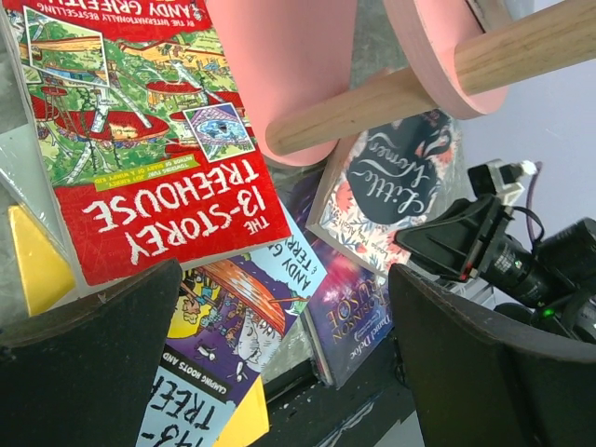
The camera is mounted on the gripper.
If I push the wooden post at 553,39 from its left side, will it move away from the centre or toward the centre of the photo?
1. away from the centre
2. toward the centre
1
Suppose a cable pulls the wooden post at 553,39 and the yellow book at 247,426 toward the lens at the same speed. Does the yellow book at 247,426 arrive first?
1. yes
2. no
2
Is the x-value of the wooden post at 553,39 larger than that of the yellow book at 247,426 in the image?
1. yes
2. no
1
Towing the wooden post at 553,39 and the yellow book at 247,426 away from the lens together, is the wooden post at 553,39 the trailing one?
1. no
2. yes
2
